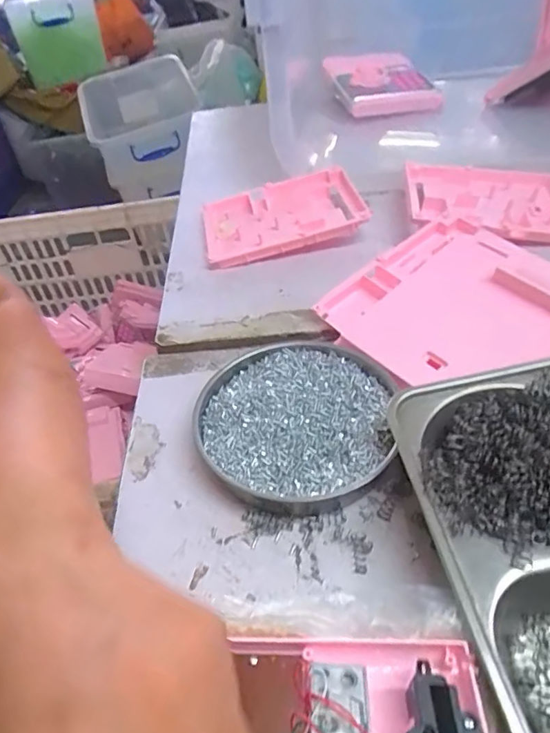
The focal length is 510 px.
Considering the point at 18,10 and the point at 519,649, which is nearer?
the point at 519,649

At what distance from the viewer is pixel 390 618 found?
229mm

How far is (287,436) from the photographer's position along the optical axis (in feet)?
1.11

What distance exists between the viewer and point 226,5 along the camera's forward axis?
2.43m

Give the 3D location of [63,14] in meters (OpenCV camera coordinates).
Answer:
(-0.836, -1.381, 2.089)

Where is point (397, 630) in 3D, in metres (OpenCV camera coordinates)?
(0.055, 0.118, 0.224)

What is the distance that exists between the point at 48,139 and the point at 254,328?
7.102 feet

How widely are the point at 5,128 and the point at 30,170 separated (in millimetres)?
233

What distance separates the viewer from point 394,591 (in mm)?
236

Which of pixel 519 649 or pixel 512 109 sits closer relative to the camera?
pixel 519 649

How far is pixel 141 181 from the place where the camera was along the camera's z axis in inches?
63.24

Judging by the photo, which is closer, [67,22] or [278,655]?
[278,655]

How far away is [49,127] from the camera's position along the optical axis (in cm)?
216.8

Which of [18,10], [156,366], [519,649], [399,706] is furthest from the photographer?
[18,10]

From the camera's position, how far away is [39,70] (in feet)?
6.87

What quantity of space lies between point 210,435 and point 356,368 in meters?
0.12

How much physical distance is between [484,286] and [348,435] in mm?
162

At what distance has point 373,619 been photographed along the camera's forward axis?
0.753ft

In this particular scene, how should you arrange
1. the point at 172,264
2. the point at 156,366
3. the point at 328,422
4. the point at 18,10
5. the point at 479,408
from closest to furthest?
the point at 479,408, the point at 328,422, the point at 156,366, the point at 172,264, the point at 18,10

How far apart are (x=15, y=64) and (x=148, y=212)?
4.739 ft

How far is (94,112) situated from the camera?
1.96 metres

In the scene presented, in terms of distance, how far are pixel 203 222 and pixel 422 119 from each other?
366 mm

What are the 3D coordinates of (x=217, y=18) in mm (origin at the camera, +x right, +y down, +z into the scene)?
(-267, -1591, 2461)
